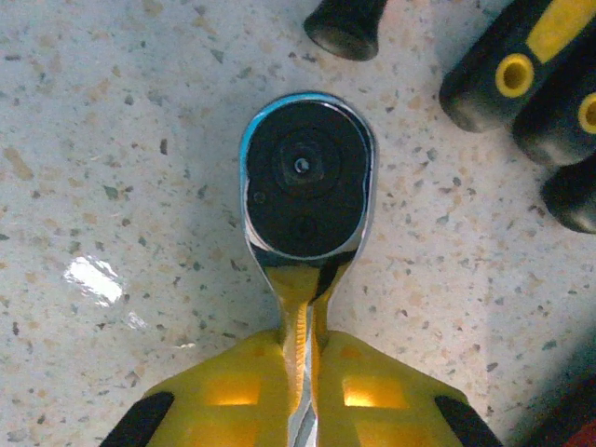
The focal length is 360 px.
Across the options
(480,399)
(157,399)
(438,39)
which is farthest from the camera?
(480,399)

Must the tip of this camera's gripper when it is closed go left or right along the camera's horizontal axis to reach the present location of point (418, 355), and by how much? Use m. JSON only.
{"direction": "right", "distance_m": 0.032}

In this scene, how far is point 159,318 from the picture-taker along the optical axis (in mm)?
89

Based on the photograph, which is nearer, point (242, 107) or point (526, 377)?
point (242, 107)

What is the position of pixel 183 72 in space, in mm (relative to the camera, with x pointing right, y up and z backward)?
(-25, 33, -78)

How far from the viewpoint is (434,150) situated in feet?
0.290

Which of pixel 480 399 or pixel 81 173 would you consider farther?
pixel 480 399

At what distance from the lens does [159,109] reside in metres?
0.079

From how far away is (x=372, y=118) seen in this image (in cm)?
8.5

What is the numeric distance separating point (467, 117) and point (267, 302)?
0.063 meters

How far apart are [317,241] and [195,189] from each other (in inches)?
1.20

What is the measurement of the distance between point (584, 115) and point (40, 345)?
13.3cm

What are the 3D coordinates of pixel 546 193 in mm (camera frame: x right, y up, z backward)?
(64, 8, -93)

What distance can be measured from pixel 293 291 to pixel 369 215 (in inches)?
0.94

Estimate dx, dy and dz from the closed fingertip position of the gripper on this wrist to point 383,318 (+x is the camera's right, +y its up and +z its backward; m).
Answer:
(0.021, 0.009, -0.004)

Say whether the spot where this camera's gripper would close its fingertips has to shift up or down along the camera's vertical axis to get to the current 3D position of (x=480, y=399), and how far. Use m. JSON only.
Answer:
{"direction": "down", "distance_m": 0.019}

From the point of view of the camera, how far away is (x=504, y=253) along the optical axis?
0.097 meters

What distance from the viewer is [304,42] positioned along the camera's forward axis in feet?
0.261

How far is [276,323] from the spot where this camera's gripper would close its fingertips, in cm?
1.1

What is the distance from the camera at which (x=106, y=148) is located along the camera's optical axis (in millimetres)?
79

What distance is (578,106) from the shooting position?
0.075m

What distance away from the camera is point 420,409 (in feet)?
0.192

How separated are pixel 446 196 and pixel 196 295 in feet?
0.221

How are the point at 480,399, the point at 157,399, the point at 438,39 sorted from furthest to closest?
the point at 480,399
the point at 438,39
the point at 157,399

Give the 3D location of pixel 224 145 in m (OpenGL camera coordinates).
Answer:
(-0.017, 0.018, -0.082)

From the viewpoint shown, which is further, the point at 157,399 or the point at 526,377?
the point at 526,377
